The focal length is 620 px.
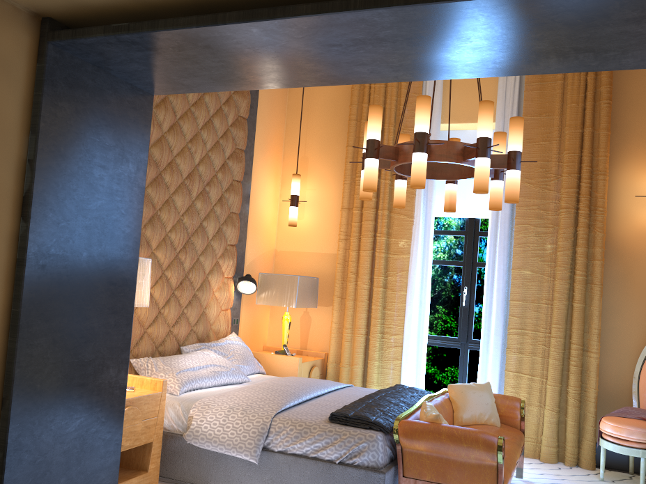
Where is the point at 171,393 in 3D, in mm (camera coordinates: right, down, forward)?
(-1020, 1026, 4166)

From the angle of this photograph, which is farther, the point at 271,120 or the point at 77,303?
the point at 271,120

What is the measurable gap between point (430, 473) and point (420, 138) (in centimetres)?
190

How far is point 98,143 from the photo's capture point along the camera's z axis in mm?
2428

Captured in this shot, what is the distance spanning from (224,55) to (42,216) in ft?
2.79

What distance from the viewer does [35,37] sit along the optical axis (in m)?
2.19

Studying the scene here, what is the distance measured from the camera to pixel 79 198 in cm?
235

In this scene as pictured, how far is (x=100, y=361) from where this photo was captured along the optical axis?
248 cm

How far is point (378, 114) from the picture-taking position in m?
3.82

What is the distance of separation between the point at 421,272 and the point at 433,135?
1.31 meters

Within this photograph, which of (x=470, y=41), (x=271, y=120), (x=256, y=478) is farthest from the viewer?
(x=271, y=120)

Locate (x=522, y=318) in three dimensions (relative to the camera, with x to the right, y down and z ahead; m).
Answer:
(1.75, 0.67, 5.38)

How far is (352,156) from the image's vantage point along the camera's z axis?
6119mm

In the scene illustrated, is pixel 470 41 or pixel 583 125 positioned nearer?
pixel 470 41

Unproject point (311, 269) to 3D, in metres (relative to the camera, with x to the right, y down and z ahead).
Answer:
(-0.11, 0.29, 6.36)

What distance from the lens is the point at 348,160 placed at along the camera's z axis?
240 inches

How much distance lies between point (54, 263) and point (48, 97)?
59 centimetres

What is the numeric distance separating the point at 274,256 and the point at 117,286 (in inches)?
157

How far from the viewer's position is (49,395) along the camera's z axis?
2249 mm

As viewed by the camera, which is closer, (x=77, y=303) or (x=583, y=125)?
(x=77, y=303)

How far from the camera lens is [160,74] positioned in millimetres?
2427

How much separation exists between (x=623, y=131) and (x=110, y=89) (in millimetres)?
4513

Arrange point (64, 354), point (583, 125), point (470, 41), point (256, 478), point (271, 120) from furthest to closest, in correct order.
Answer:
1. point (271, 120)
2. point (583, 125)
3. point (256, 478)
4. point (64, 354)
5. point (470, 41)
